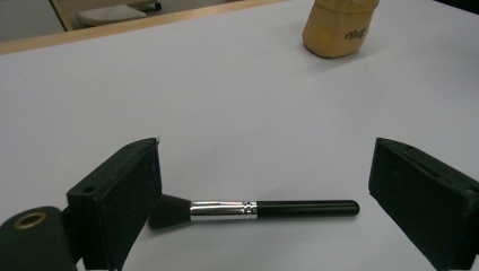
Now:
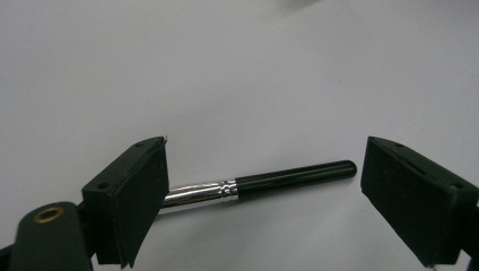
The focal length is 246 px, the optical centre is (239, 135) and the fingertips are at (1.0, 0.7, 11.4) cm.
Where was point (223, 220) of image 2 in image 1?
[241, 234]
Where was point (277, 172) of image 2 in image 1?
[289, 201]
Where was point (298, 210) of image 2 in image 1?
[306, 236]
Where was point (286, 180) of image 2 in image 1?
[297, 208]
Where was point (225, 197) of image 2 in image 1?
[246, 214]
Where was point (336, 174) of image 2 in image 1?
[341, 210]
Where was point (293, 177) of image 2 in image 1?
[303, 207]
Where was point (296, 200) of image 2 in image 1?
[304, 227]
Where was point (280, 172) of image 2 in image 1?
[292, 201]
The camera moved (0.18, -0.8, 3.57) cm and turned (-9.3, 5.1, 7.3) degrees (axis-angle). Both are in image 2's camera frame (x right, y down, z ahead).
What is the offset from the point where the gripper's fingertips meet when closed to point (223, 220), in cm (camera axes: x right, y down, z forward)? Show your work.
Same point in image 1: (241, 234)
Lens distortion: small
Without the rotation = (241, 234) rotated by (9.3, -5.1, -7.3) degrees = (229, 191)
Disparity in y = 191 - 220 = -29 px
Pixels from centre = 191 - 135 = 56 px
Depth = (focal length · move down - pixels from centre · move ahead) / disparity = (246 · (-0.8) - 56 · 3.57) / (-29) = (-196.8 - 199.92) / (-29) = -396.72 / (-29) = 13.7 cm
Right of the camera = (x - centre x) · depth / focal length = (223 - 239) · 13.7 / 246 = -0.9 cm
Down from the camera = (y - centre y) · depth / focal length = (220 - 135) · 13.7 / 246 = 4.7 cm
From the fingertips = (right, down, depth) - fingertips = (-0.9, 4.7, 13.7) - (1.0, 0.7, 11.4) = (-1.9, 4.0, 2.3) cm
Would the fingertips close on that exact spot? no
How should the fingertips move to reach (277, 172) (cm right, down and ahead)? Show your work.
Same point in image 1: (289, 201)
Lens distortion: small
Without the rotation = (289, 201) rotated by (9.3, -5.1, -7.3) degrees = (271, 154)
Disparity in y = 154 - 172 = -18 px
Pixels from centre = 154 - 135 = 19 px
Depth = (focal length · move down - pixels from centre · move ahead) / disparity = (246 · (-0.8) - 19 · 3.57) / (-18) = (-196.8 - 67.83) / (-18) = -264.63 / (-18) = 14.7 cm
Right of the camera = (x - centre x) · depth / focal length = (277 - 239) · 14.7 / 246 = 2.3 cm
Down from the camera = (y - centre y) · depth / focal length = (172 - 135) · 14.7 / 246 = 2.2 cm
From the fingertips = (right, down, depth) - fingertips = (2.3, 2.2, 14.7) - (1.0, 0.7, 11.4) = (1.3, 1.5, 3.3) cm
Would the fingertips close on that exact spot? no
